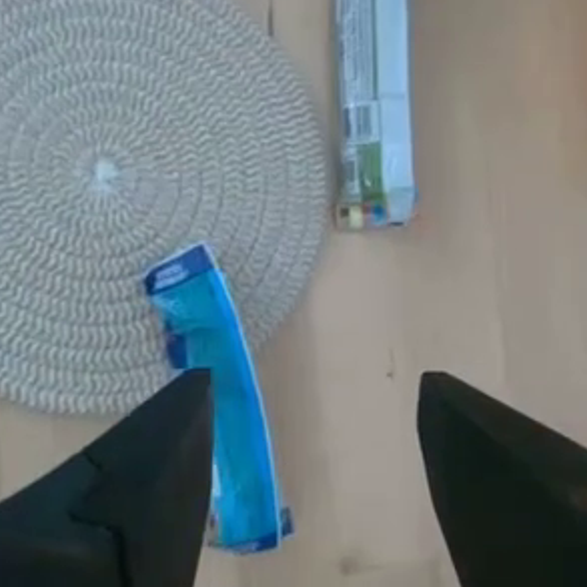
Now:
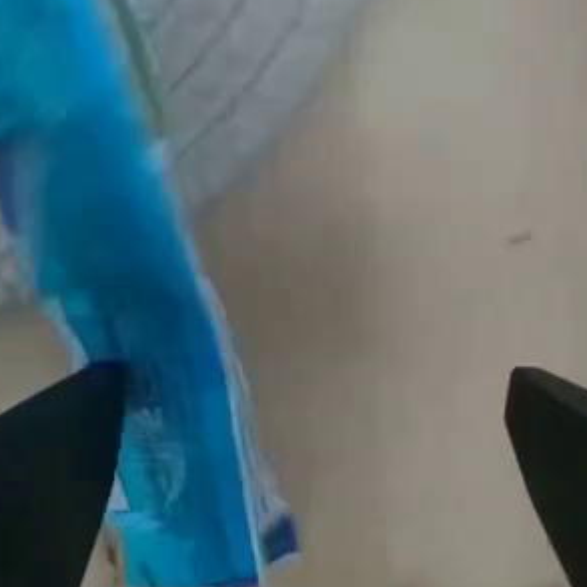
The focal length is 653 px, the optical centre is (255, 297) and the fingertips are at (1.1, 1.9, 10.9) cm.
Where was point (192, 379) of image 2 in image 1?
[247, 427]
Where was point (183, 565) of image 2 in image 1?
[245, 524]
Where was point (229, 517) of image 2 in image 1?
[266, 499]
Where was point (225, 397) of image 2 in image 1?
[264, 439]
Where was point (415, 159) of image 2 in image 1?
[339, 339]
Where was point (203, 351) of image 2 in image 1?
[256, 414]
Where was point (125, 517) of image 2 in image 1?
[219, 499]
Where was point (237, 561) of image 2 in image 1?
[270, 524]
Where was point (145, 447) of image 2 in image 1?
[226, 459]
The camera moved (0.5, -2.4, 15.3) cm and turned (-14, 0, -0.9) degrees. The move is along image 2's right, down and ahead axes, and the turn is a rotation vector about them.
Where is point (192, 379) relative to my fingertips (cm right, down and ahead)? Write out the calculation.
Same point in image 1: (247, 427)
Lens distortion: small
Without the rotation = (247, 427) rotated by (14, 0, 0.9) degrees = (246, 266)
Shift in y = 266 - 379 = -113 px
Pixels from centre = 266 - 297 = -31 px
Depth = (focal length × move down - pixels from centre × move ahead) / shift = (653 × (-2.4) - (-31) × 15.3) / (-113) = (-1567.2 - (-474.3)) / (-113) = -1092.9 / (-113) = 9.7 cm
Right of the camera = (x - centre x) × depth / focal length = (192 - 255) × 9.7 / 653 = -0.9 cm
Down from the camera = (y - centre y) × depth / focal length = (379 - 297) × 9.7 / 653 = 1.2 cm
From the fingertips = (right, down, depth) - fingertips = (-0.9, 1.2, 9.7) - (1.1, 1.9, 10.9) = (-2.0, -0.7, -1.2) cm
Is that point where the fingertips would close? maybe
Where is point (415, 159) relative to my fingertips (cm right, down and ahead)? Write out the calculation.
Same point in image 1: (339, 339)
Lens distortion: small
Without the rotation = (339, 339) rotated by (14, 0, 0.9) degrees = (341, 179)
Shift in x = 341 - 415 = -74 px
Pixels from centre = 341 - 255 = 86 px
Depth = (focal length × move right - pixels from centre × move ahead) / shift = (653 × 0.5 - 86 × 15.3) / (-74) = (326.5 - 1315.8) / (-74) = -989.3 / (-74) = 13.4 cm
Right of the camera = (x - centre x) × depth / focal length = (415 - 255) × 13.4 / 653 = 3.3 cm
Down from the camera = (y - centre y) × depth / focal length = (159 - 297) × 13.4 / 653 = -2.8 cm
From the fingertips = (right, down, depth) - fingertips = (3.3, -2.8, 13.4) - (1.1, 1.9, 10.9) = (2.2, -4.7, 2.5) cm
Is that point where the fingertips would close? no
